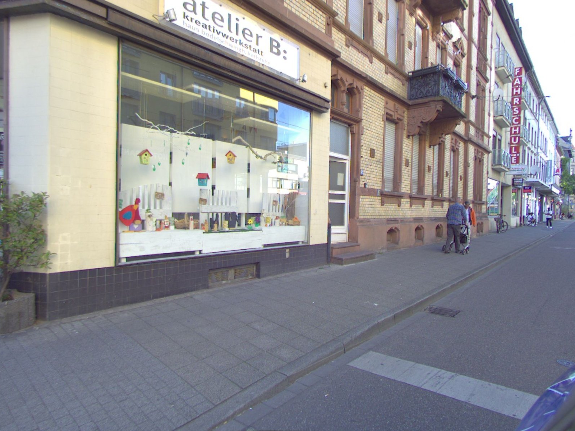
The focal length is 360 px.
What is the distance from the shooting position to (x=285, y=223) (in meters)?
7.29

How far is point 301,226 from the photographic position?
7.32 meters

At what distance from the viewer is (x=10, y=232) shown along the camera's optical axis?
345cm

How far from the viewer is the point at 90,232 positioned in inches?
161

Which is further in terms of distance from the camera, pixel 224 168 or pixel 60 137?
pixel 224 168

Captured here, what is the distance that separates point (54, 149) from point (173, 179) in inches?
82.0

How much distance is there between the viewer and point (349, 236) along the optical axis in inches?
372

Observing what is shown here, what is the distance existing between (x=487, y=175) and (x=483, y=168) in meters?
0.80

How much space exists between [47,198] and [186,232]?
6.06ft

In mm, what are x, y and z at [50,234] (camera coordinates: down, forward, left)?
(197, 3785, 2588)

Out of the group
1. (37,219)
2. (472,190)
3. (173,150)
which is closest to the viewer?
(37,219)

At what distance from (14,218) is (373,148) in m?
8.40

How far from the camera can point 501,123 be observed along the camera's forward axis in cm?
2373

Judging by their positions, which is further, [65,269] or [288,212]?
[288,212]

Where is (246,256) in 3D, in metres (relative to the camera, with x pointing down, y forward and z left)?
(0.67, 6.04, 0.70)

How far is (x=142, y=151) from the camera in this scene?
4.95m

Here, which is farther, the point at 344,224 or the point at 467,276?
the point at 344,224

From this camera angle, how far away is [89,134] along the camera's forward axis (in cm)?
404

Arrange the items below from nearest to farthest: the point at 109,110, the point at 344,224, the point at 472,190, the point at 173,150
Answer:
the point at 109,110, the point at 173,150, the point at 344,224, the point at 472,190

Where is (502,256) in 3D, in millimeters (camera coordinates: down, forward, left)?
(1232, 11467, -6701)

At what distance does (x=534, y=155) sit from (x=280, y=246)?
3967cm

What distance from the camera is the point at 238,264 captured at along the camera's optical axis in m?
6.06

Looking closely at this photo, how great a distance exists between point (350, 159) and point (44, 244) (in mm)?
7278
